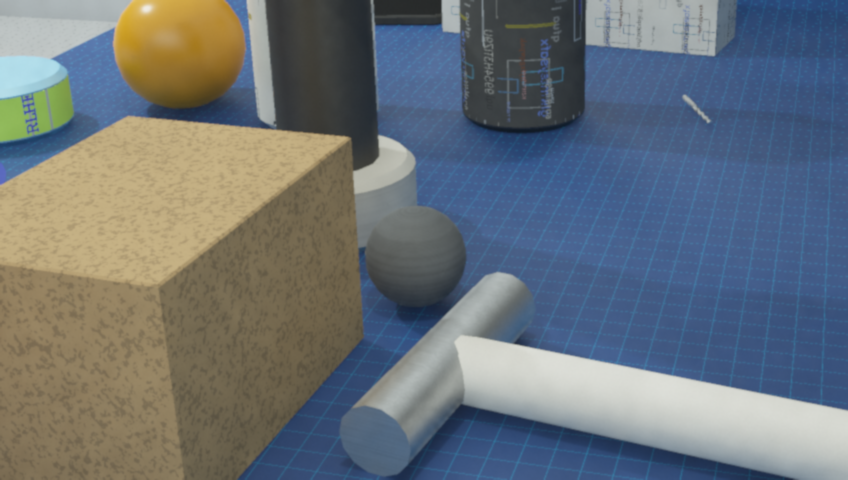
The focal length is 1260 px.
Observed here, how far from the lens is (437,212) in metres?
0.53

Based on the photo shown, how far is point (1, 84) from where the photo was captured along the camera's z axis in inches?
29.39

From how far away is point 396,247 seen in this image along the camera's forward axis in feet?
1.68

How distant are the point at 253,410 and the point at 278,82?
0.656ft

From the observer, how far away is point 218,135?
48.4 centimetres

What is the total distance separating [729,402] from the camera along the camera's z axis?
1.347ft

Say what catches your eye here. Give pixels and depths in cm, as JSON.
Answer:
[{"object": "ball", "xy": [415, 256], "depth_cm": 51.1}]

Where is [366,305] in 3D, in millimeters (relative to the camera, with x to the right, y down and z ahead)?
(-25, 28, 540)

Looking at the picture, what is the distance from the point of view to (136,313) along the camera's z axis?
1.217 feet

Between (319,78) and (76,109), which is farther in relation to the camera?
(76,109)

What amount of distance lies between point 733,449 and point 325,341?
0.16 m

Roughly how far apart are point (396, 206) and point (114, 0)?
3.52m

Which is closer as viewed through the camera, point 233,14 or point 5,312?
point 5,312

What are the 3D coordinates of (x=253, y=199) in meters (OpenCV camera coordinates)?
(-0.057, -0.014, 0.422)

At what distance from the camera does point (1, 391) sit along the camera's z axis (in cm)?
40.5

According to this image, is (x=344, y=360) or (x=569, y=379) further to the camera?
(x=344, y=360)

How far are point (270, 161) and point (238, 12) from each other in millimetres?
615

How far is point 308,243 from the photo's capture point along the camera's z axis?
1.488 feet
